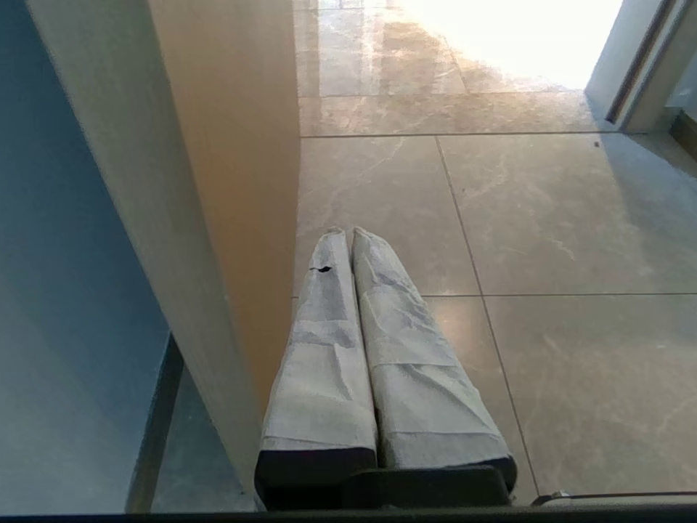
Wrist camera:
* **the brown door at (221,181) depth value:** 35.0 cm
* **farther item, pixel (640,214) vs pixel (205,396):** pixel (640,214)
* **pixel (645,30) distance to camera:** 132.4 cm
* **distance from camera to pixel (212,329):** 38.8 cm
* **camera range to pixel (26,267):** 43.6 cm
